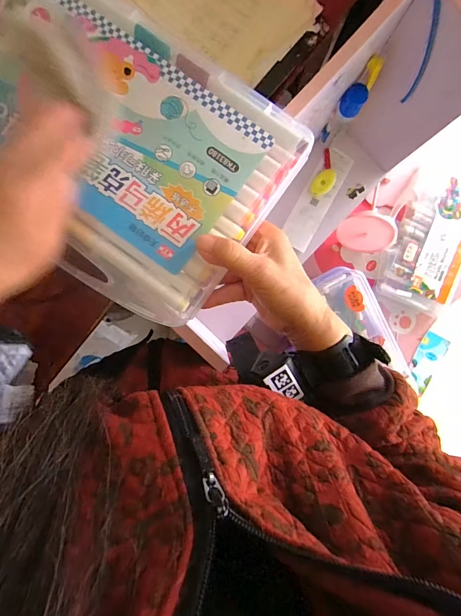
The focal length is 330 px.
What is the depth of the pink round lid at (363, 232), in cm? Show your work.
Opposite edges: (335, 231), (397, 231)
True span ≈ 11.1 cm
Span in pixels = 397 - 335 = 62 px
Depth = focal length * true span / span in pixels = 330 * 11.1 / 62 = 59.1 cm
